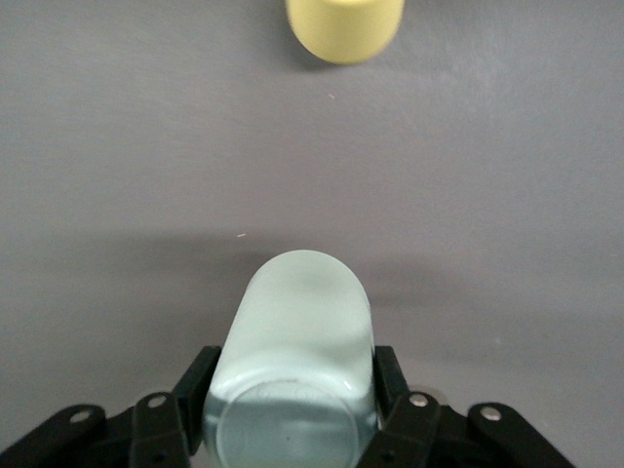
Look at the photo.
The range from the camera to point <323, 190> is 27.5 centimeters.
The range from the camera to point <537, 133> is 26.1 centimeters.
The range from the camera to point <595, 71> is 25.1 centimeters.
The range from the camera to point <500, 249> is 27.9 centimeters.
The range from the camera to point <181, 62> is 26.1 centimeters.
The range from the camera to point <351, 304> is 15.9 centimeters.
